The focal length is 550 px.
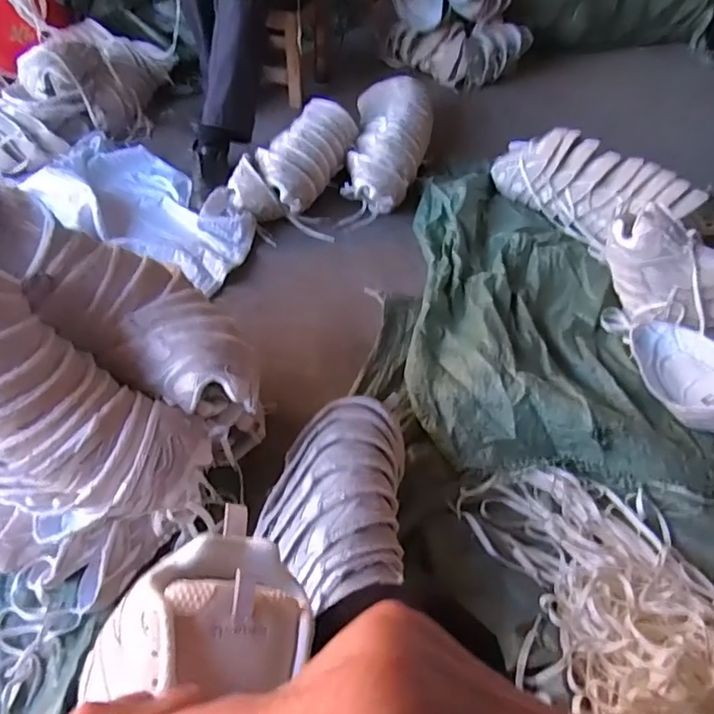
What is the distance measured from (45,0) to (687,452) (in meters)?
2.002

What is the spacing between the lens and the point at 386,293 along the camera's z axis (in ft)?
3.833

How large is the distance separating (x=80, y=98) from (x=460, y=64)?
3.858ft

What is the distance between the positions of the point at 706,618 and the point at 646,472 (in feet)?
0.714

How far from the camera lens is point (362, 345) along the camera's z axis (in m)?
1.062

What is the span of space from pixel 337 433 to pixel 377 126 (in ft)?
3.254

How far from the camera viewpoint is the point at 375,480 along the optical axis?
2.337 feet

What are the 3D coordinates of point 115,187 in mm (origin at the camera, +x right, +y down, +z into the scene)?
(-613, -430, 1406)

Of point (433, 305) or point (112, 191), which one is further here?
point (112, 191)

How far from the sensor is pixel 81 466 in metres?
0.609

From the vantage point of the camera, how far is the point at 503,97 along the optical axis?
1875mm

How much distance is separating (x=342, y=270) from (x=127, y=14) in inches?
53.54

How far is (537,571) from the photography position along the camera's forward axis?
77.6cm

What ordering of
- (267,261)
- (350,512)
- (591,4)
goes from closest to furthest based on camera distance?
(350,512)
(267,261)
(591,4)

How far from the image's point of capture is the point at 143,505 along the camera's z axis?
62.9 centimetres

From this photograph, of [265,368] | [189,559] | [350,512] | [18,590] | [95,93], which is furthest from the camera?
[95,93]

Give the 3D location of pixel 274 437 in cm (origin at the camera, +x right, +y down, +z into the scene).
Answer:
(-13.5, 13.1, 90.1)

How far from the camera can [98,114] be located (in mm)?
1547

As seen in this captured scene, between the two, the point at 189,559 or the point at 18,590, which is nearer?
the point at 189,559

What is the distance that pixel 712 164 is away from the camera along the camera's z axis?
1.748 meters

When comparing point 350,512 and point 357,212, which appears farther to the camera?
point 357,212

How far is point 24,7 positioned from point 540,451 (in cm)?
183.7

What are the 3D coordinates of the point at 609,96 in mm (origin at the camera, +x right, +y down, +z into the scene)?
(899, -926, 1970)
